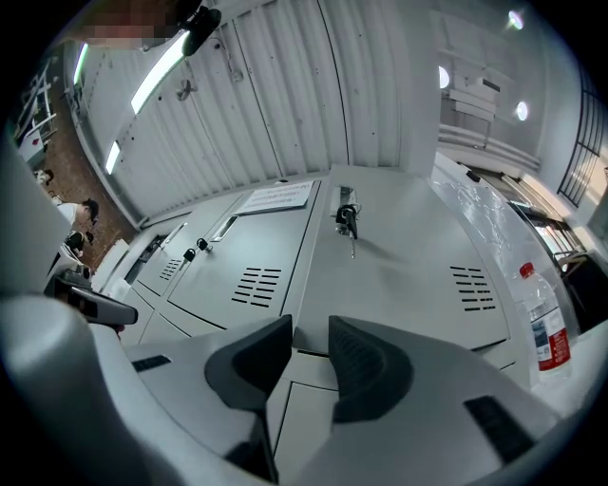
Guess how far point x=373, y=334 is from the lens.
6.9cm
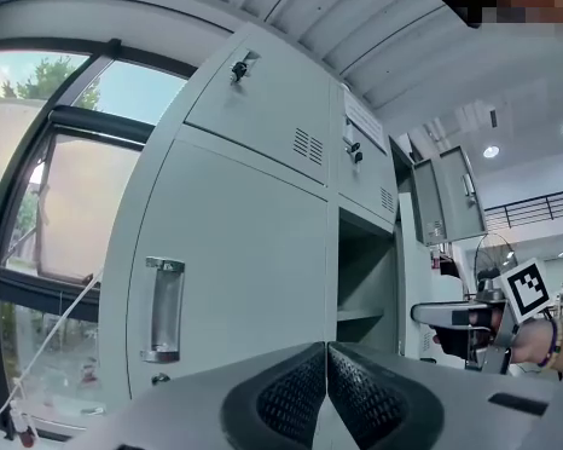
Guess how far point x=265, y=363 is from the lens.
7.5cm
